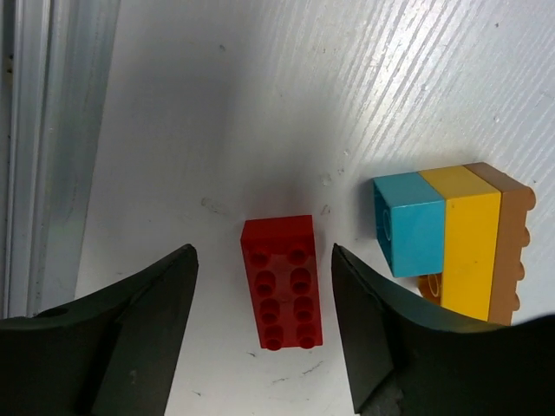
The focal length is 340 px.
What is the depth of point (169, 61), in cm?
13.4
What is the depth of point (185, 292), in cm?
12.9
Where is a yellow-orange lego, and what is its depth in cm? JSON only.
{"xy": [473, 201], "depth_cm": 11.9}
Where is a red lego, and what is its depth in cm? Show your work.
Position in the image: (276, 244)
Opposite edges: (249, 286), (316, 281)
Size in the image = sqrt((316 - 249)**2 + (286 - 281)**2) = 67 px
True size ~ 3.0 cm
Distance = focal length * true size / size in the image = 340 * 3.0 / 67 = 15.2 cm
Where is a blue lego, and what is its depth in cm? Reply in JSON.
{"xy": [409, 205], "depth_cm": 12.1}
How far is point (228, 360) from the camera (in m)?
0.20
